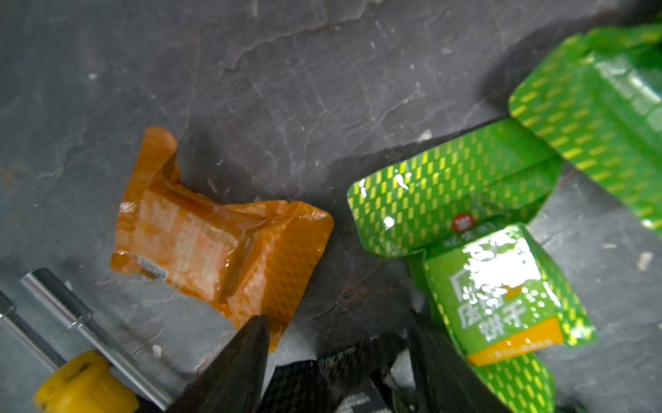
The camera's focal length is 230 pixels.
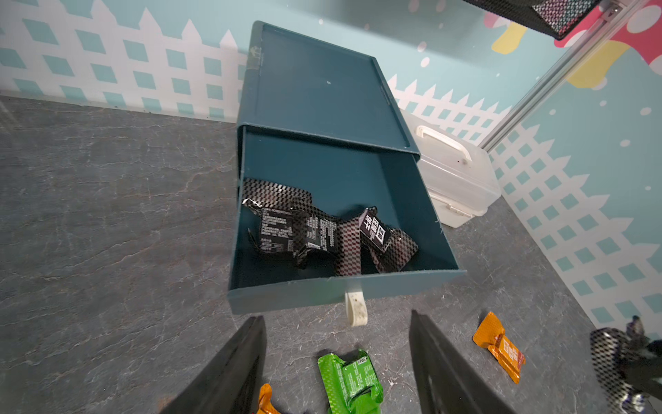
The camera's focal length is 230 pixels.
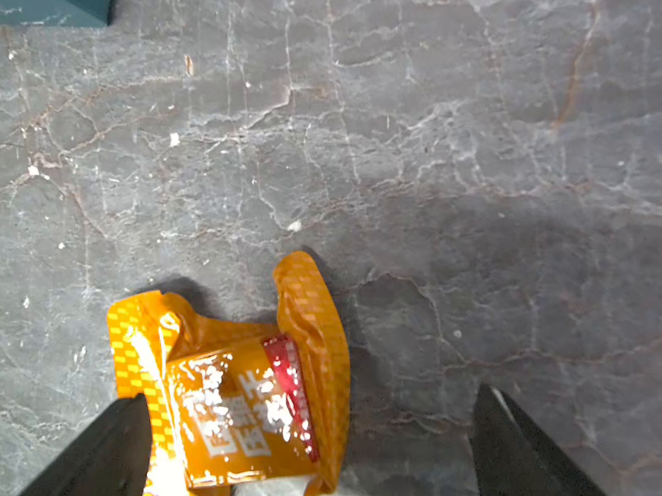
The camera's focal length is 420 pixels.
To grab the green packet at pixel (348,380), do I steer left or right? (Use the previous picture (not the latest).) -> right
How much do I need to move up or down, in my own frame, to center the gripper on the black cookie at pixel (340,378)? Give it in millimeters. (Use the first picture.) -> down: 20
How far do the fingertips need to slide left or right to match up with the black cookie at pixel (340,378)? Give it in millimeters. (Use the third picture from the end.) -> right: 3
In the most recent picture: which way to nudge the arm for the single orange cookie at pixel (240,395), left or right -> left
